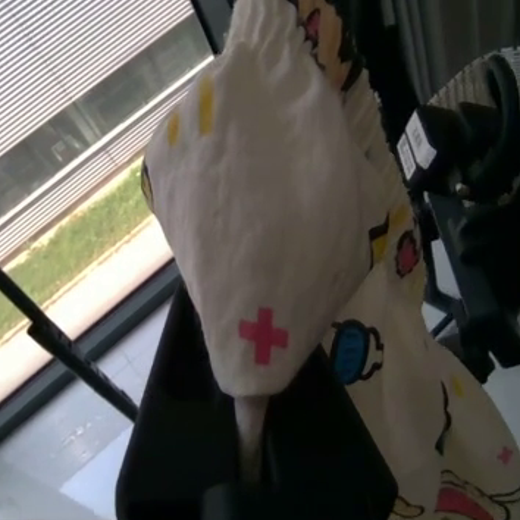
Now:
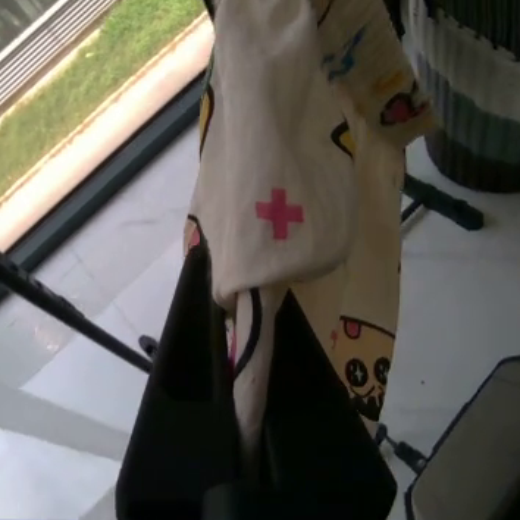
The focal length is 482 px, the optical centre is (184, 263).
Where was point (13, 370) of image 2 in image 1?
[59, 467]
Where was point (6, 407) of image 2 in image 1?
[49, 504]
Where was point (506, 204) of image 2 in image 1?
out of view
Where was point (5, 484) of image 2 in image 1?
out of view
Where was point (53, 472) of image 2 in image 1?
out of view
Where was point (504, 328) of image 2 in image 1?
out of view
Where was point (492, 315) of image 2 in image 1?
out of view
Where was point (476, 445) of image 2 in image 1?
out of view
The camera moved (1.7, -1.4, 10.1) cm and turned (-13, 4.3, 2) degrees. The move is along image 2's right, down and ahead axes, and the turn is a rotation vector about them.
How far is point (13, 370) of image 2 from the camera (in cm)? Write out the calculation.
Same point in image 1: (59, 467)
Lens distortion: small
Without the rotation = (59, 467) rotated by (13, -4.3, -2) degrees = (34, 355)
Parallax in x = 34 - 13 = 21 px
Pixels from centre = 34 - 184 = -150 px
Depth = (focal length * move right - pixels from centre * move ahead) / parallax = (482 * 1.7 - (-150) * 10.1) / 21 = (819.4 - (-1515)) / 21 = 2334.4 / 21 = 111.2 cm
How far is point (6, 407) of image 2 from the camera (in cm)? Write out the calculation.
Same point in image 1: (49, 504)
Lens distortion: small
Without the rotation = (49, 504) rotated by (13, -4.3, -2) degrees = (28, 388)
Parallax in x = 28 - 6 = 22 px
Pixels from centre = 28 - 184 = -156 px
Depth = (focal length * move right - pixels from centre * move ahead) / parallax = (482 * 1.7 - (-156) * 10.1) / 22 = (819.4 - (-1575.6)) / 22 = 2395 / 22 = 108.9 cm
